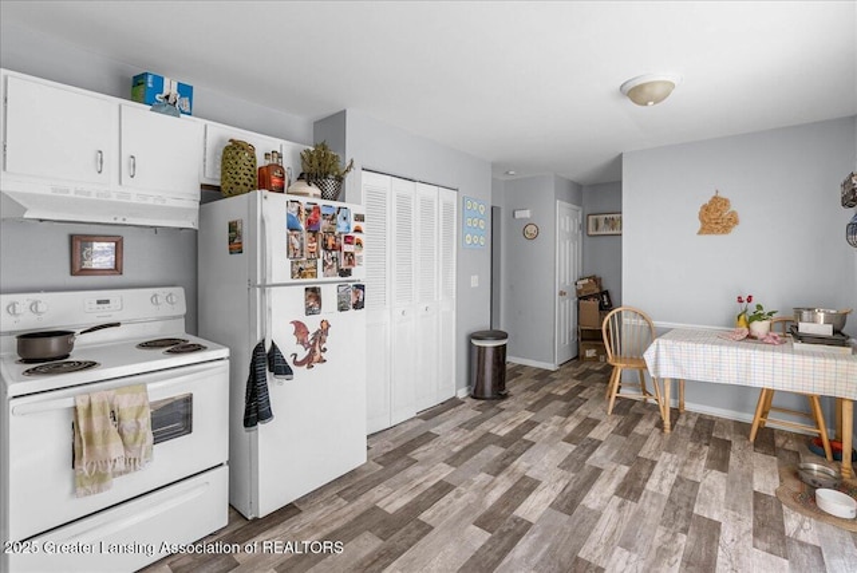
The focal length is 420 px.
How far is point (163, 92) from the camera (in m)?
2.37
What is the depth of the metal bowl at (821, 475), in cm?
261.3
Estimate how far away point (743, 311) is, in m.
3.54
